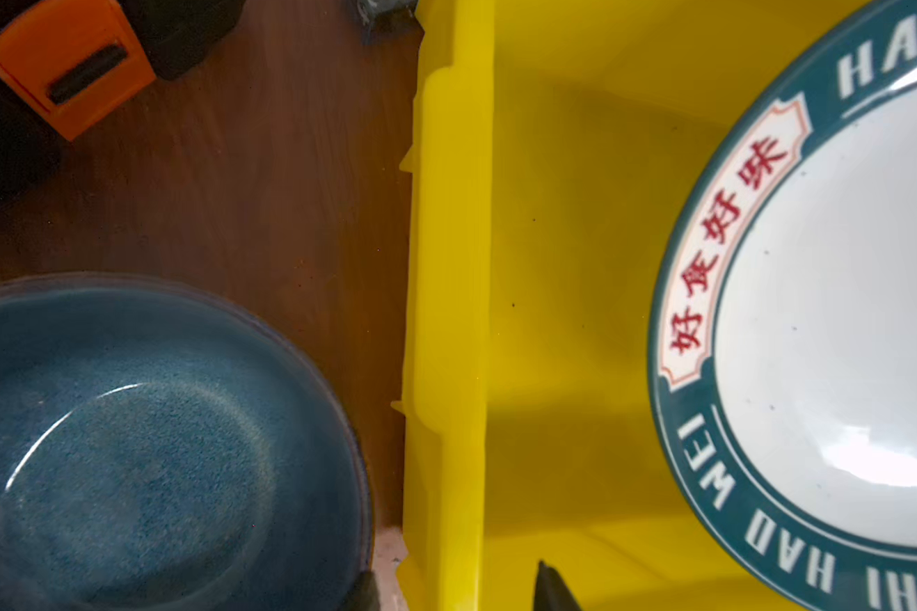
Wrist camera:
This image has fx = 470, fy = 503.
(1) Were the blue ceramic bowl seen at x=88, y=531 exchanged with an item placed at the very middle of the picture, in which direction, right or left, would the blue ceramic bowl seen at x=88, y=531 be carried?
Solution: right
(2) Sorting detections by x descending, would the white green-rimmed plate seen at x=895, y=337 come before or after an object sitting exactly at the image centre?
Solution: before
